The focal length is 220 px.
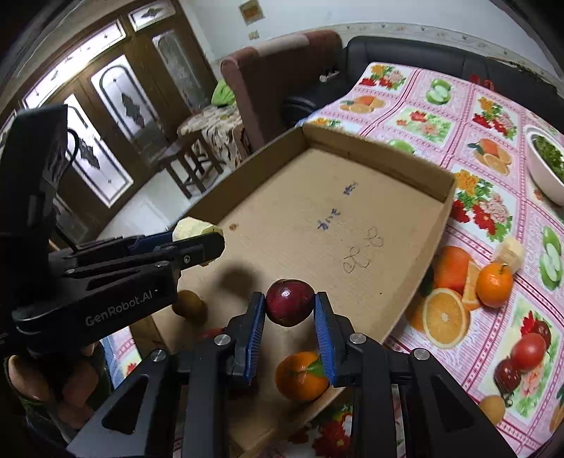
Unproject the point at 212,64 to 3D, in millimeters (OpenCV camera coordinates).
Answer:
(-1069, -2522, 2150)

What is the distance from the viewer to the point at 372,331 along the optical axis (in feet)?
0.447

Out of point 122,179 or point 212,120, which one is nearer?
point 212,120

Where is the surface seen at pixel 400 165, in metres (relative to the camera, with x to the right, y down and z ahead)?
(0.119, -0.082, 0.196)

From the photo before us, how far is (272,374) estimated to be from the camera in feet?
0.454

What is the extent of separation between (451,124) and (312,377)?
1.308 feet

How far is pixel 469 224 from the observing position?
0.162m

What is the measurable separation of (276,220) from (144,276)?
0.158 metres

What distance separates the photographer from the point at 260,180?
0.260 meters

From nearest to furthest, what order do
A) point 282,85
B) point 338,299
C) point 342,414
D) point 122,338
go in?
point 342,414 → point 338,299 → point 122,338 → point 282,85

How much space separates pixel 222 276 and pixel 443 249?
0.207m

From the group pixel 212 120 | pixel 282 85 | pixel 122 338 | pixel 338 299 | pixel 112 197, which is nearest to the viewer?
pixel 338 299

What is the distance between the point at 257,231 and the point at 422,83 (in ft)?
1.425

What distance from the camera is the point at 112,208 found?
2.213 metres

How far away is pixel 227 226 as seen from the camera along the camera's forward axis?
0.772 ft

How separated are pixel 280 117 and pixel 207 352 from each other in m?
1.446

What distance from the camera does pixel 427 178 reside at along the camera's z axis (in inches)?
7.03

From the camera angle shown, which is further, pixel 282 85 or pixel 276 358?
pixel 282 85

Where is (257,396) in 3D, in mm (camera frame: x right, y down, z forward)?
(-23, 114, 130)

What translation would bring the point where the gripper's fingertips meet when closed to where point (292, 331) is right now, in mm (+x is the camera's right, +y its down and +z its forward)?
(2, 30, 25)

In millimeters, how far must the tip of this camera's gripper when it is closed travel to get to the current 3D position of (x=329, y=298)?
46

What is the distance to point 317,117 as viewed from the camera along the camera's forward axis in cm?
33.6

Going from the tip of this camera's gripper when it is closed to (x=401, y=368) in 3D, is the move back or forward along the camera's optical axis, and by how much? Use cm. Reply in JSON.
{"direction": "back", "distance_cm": 6.7}

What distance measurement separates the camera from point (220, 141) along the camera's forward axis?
1.579 m

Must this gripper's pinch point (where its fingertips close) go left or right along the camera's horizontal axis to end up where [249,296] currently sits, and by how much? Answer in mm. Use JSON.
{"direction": "left", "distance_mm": 34}

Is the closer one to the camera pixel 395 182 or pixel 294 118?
pixel 395 182

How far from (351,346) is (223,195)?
8.31 inches
